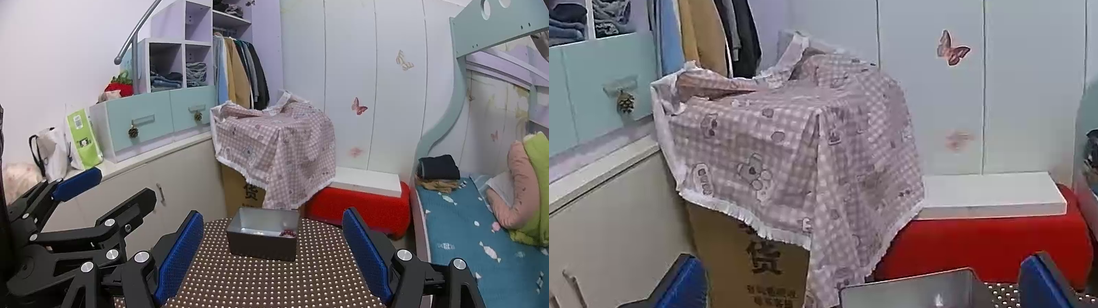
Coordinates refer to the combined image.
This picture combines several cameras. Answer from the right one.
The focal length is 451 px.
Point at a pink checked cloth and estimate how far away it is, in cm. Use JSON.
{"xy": [793, 147], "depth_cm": 99.4}
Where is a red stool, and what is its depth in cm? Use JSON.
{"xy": [981, 241], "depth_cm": 145.1}
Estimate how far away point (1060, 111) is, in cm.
162.1
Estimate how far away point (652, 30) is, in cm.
118.5
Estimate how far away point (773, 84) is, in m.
1.51
